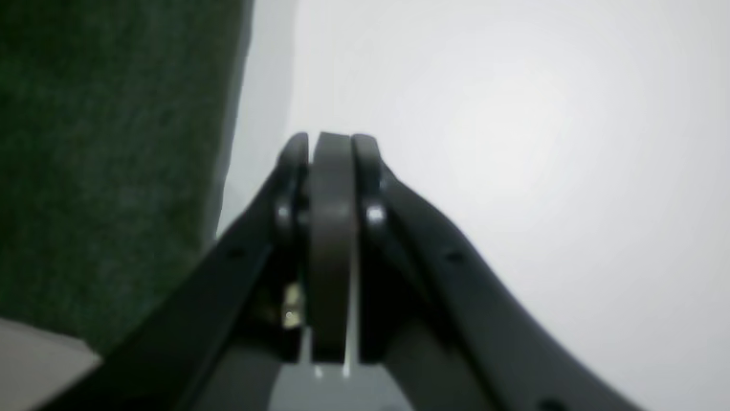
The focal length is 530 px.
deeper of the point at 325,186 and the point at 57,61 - the point at 57,61
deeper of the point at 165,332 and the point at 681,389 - the point at 681,389
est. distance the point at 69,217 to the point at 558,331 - 157 millimeters
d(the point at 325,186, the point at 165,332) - 39 millimeters
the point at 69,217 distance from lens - 162 millimeters
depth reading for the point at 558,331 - 162 millimeters
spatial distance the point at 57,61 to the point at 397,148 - 115 millimeters
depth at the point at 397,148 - 174 millimeters
